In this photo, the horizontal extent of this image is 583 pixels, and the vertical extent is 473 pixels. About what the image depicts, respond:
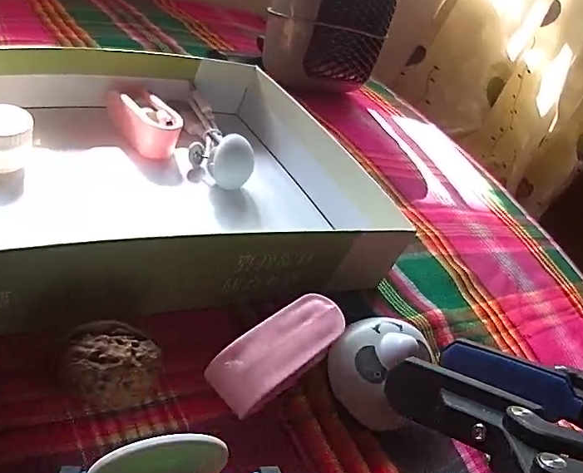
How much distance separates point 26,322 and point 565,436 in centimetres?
15.2

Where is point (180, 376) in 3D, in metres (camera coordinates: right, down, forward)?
(-0.034, 0.043, 0.150)

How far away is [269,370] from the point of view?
0.461ft

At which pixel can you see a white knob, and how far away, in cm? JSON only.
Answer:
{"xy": [230, 161], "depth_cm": 23.0}

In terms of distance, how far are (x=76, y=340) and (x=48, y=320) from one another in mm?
24

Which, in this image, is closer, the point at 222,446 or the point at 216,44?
the point at 222,446

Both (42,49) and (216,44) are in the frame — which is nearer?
(42,49)

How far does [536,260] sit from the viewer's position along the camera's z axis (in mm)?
369

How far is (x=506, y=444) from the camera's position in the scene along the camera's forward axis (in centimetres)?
12.1

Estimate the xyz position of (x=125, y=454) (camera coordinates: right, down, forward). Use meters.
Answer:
(-0.034, 0.045, 0.095)

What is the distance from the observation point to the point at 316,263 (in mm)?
191

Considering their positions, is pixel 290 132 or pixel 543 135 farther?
pixel 543 135

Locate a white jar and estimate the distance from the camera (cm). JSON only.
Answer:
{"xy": [0, 136], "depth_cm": 17.7}

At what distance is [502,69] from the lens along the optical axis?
28.89 inches

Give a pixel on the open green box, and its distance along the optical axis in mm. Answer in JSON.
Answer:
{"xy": [52, 294], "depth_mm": 131}

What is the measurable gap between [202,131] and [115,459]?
0.200 metres

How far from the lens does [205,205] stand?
0.225 metres

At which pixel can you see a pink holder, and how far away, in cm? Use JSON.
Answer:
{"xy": [144, 120], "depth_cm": 23.0}

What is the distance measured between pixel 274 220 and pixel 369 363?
0.094 meters

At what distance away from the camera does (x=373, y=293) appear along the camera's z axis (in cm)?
23.1

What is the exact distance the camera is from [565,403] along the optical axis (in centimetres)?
16.1
